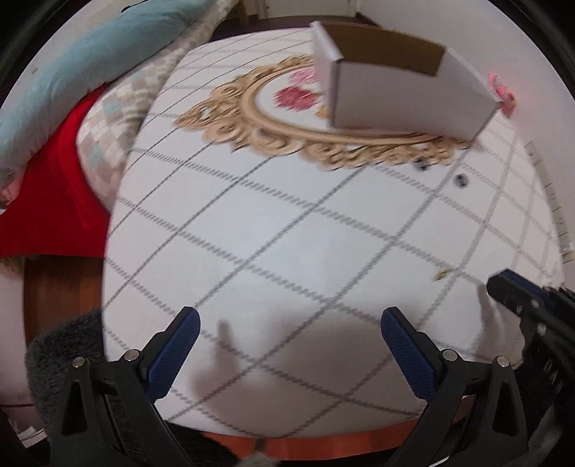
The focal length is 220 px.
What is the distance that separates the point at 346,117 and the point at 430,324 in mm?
178

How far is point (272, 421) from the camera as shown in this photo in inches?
4.49

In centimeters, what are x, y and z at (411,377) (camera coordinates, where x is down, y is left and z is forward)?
(5.5, -5.0, 6.8)

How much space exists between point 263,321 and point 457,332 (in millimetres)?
146

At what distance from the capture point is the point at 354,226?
14.9 centimetres

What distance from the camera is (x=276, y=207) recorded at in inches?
6.19

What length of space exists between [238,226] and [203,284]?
4.9 cm

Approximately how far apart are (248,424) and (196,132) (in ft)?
0.848

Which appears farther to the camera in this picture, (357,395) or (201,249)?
(201,249)

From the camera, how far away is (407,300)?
13.2 centimetres

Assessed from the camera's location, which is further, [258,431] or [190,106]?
[190,106]

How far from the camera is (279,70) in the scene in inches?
8.34

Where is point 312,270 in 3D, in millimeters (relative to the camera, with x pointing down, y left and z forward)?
(17, -15, 143)

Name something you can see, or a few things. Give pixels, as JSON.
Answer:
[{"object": "bed", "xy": [107, 119]}]

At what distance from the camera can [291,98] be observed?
0.631ft

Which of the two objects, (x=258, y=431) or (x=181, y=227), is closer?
(x=258, y=431)

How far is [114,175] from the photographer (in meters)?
0.219

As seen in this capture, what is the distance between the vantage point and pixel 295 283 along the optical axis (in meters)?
0.141
